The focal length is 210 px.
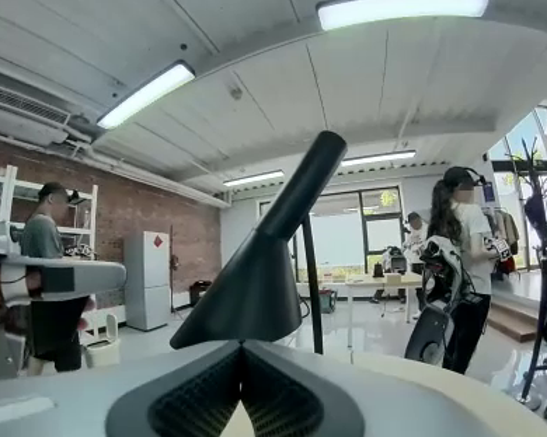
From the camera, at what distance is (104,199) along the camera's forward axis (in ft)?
7.92

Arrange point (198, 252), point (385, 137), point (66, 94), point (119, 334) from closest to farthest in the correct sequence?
point (66, 94), point (119, 334), point (385, 137), point (198, 252)

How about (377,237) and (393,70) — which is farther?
(377,237)

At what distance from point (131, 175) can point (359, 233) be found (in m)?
4.40

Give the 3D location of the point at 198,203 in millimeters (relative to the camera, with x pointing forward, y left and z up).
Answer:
(4414, 1621, 340)

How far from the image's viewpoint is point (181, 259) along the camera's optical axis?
369.2 centimetres

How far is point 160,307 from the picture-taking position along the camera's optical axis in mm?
2489

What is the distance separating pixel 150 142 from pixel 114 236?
1433 mm

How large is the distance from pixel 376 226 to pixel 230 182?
3.12m

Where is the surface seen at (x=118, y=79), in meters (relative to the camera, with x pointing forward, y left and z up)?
(1.458, 1.354, 1.325)

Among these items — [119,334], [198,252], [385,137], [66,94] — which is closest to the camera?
[66,94]

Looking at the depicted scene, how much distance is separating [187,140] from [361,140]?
2379 millimetres

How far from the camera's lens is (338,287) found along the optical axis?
4.17 m

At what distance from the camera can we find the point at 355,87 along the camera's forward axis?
2015 millimetres

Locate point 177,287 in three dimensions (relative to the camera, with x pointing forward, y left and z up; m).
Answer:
(3.455, 1.734, -1.257)

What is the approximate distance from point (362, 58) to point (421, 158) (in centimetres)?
275.1

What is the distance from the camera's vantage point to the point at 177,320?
278.1 cm

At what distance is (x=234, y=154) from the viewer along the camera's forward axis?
333.9 centimetres

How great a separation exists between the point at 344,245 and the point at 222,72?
3.96 meters

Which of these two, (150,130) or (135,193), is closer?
(150,130)

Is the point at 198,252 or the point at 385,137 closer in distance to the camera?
the point at 385,137

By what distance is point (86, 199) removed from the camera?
1871mm

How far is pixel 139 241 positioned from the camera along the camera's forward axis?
246.1cm
